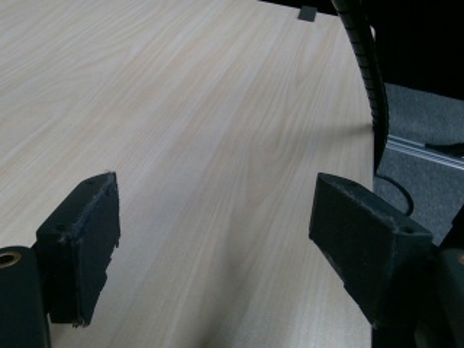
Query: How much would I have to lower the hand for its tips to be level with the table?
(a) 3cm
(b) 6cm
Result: b
